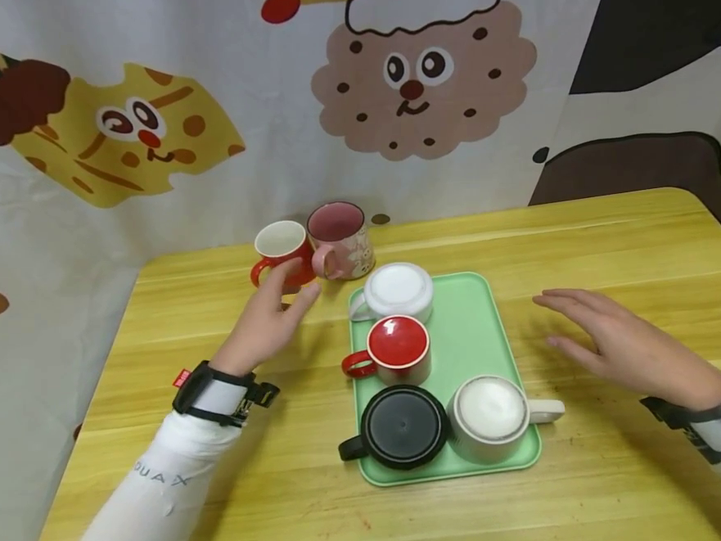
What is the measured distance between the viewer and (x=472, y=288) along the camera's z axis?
22.61 inches

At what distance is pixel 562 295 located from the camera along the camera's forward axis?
1.337ft

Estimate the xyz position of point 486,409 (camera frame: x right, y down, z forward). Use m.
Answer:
(0.125, 0.153, 0.370)

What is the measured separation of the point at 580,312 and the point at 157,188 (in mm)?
594

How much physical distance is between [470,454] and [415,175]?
17.12 inches

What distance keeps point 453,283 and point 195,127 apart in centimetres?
42.1

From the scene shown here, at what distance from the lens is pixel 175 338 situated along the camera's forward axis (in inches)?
25.43

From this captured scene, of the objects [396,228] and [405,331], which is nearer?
[405,331]

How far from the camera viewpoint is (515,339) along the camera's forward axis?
1.737 ft

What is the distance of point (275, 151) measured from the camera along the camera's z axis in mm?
543

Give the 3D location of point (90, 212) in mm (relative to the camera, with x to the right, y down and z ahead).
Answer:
(-387, -92, 594)

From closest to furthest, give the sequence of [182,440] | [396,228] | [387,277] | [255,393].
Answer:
[182,440]
[255,393]
[387,277]
[396,228]

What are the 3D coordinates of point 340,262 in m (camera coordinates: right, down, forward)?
(-0.029, -0.014, 0.594)

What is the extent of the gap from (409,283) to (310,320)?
0.181 meters

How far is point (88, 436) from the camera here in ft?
1.812

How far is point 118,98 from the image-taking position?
1.550 feet

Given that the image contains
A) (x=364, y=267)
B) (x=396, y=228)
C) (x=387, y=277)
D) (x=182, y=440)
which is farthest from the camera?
(x=396, y=228)

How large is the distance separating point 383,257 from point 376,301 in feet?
0.549

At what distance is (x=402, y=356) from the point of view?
0.445 meters

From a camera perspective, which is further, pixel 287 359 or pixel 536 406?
pixel 287 359

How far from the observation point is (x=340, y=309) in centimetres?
60.6

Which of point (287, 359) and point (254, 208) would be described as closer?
point (287, 359)

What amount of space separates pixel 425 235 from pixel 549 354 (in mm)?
299
